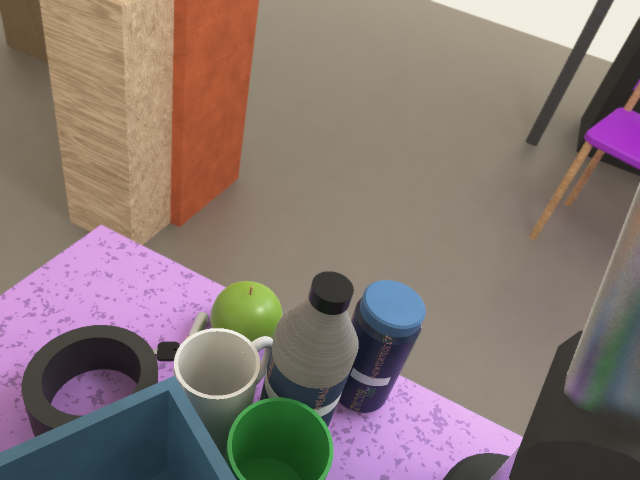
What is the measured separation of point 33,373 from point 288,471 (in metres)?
0.226

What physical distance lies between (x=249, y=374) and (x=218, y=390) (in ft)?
0.201

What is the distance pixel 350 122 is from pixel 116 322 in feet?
6.824

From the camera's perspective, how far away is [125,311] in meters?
0.553

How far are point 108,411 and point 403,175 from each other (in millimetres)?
1983

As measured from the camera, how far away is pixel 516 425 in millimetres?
1398

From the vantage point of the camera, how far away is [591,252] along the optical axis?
207.3 cm

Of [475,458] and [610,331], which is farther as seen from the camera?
[475,458]

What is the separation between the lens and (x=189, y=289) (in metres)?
0.593

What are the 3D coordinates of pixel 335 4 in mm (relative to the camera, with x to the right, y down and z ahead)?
(111, -1682, 3792)

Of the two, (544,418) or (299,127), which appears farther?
(299,127)

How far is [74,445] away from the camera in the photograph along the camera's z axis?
33.8cm

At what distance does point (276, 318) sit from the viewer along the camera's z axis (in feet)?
1.708

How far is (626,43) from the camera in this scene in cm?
271.8

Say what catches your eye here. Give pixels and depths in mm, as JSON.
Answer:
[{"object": "key", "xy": [166, 351], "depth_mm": 522}, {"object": "mug", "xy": [220, 374], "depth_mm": 473}]

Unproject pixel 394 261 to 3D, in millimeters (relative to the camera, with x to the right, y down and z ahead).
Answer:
(252, 73, 1800)

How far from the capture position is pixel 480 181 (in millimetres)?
2316

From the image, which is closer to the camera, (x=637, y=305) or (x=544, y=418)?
(x=637, y=305)
